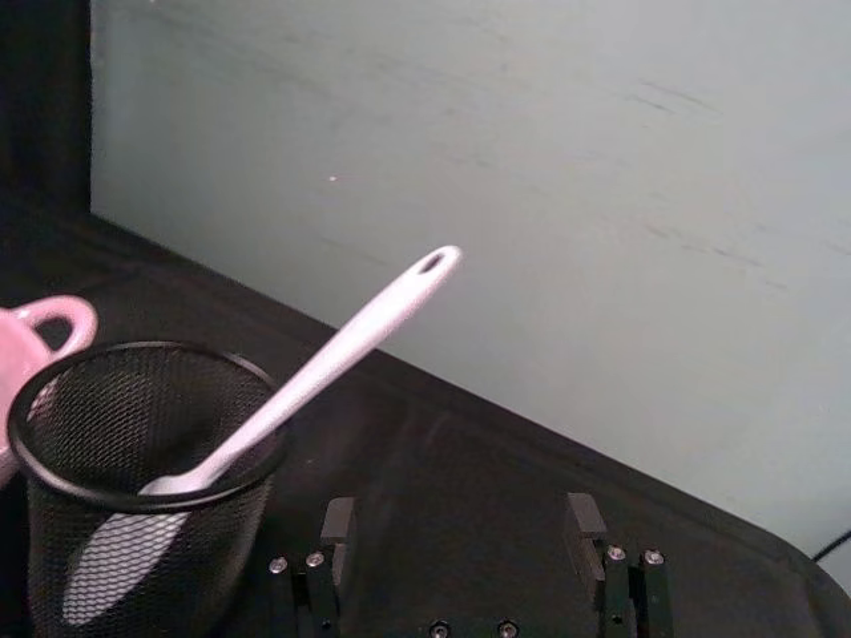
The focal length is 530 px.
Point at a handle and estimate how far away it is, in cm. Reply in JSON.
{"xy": [412, 289], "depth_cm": 19.0}
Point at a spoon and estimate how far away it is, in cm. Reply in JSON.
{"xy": [125, 548], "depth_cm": 16.3}
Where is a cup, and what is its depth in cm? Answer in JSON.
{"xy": [24, 352], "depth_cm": 24.6}
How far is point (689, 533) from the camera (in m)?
0.384
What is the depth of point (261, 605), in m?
0.253
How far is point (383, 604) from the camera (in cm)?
27.1
